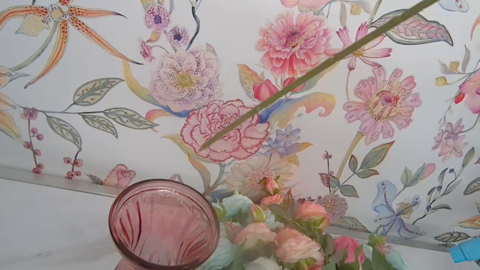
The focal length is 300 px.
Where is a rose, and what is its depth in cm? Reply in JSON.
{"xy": [297, 248], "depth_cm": 45.7}
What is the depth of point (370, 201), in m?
0.688
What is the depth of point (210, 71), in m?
0.503
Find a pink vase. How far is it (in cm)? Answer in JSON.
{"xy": [180, 239], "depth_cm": 29.7}
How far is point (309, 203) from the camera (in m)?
0.604
